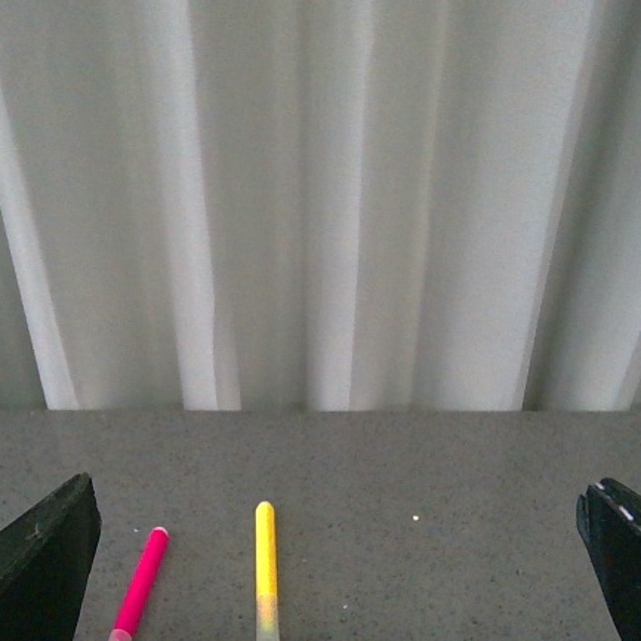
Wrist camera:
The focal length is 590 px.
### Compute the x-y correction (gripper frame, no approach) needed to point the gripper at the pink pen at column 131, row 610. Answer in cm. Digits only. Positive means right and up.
(-11.3, -28.3)

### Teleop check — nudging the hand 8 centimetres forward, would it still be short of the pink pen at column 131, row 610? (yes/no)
yes

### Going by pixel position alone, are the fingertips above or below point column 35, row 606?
above

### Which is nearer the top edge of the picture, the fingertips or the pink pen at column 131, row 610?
the fingertips

